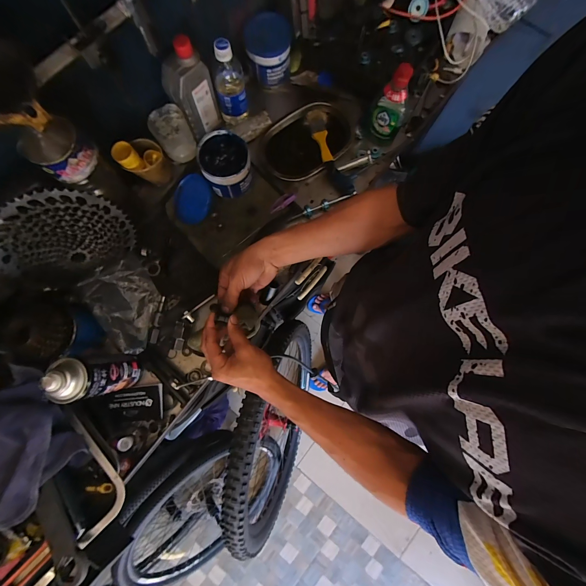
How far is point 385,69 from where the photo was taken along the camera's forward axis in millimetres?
615

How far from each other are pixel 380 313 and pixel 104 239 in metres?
0.506

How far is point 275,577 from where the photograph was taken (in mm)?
1243

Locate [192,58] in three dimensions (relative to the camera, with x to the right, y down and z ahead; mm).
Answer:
(-179, -416, 482)

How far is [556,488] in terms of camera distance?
156 mm

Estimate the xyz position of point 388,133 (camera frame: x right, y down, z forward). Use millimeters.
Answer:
(211, -351, 599)

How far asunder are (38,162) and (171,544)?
56.35 inches

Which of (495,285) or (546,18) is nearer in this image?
(495,285)

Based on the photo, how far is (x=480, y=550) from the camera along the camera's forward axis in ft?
0.744

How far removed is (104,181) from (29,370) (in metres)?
0.331

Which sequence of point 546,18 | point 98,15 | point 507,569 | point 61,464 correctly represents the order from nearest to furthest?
point 507,569 → point 98,15 → point 61,464 → point 546,18

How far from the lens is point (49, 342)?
1.468ft

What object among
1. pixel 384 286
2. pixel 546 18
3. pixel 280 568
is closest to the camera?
pixel 384 286

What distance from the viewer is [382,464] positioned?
0.340 metres

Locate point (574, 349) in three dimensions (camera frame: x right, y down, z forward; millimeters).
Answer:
(154, 31, 149)

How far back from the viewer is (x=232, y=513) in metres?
0.641

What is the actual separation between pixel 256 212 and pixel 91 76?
340 mm

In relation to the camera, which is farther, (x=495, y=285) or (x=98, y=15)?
(x=98, y=15)

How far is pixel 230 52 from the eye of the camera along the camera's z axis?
49.7cm

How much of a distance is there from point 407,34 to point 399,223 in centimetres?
52.1

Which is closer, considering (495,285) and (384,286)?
(495,285)

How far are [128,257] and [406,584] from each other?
179.5 cm

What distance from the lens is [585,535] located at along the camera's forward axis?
146 millimetres
